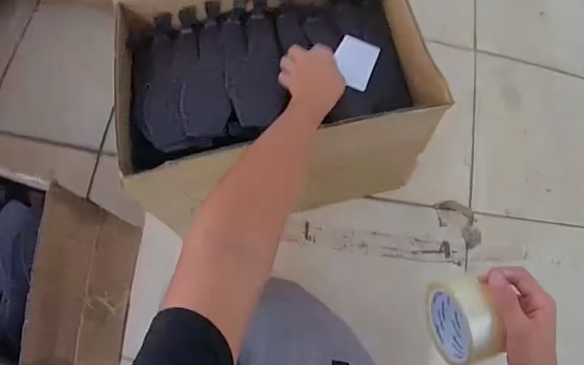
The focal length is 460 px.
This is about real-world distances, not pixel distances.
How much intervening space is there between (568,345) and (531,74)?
65.4 centimetres

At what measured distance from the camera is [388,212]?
890mm

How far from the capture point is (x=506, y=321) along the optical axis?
1.290ft

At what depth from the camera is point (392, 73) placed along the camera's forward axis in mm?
680

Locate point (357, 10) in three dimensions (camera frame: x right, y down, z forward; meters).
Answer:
(0.099, -0.281, 0.706)

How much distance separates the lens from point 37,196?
0.54 metres

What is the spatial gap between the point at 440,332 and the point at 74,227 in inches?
20.59

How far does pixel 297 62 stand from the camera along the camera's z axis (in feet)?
2.01

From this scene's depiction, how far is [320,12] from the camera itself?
0.70m

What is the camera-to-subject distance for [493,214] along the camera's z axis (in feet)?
2.87

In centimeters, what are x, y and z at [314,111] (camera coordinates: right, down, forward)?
(2.5, -8.1, 52.3)

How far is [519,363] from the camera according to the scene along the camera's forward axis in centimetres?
38.0

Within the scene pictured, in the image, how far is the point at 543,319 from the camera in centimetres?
38.1

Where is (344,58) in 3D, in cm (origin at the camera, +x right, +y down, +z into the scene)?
(7.8, -19.1, 68.1)
